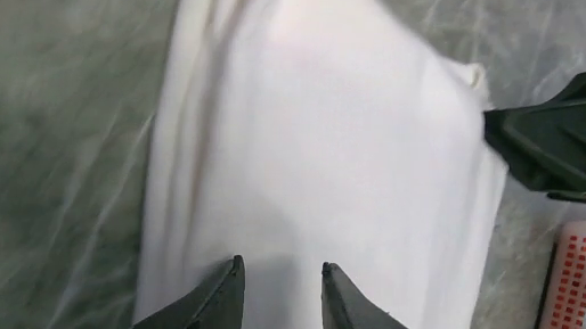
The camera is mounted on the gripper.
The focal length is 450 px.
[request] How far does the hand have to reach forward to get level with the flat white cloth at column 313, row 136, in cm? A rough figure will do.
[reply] Approximately 6 cm.
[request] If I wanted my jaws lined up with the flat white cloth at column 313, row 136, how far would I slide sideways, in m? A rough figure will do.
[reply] Right by 0.01 m.
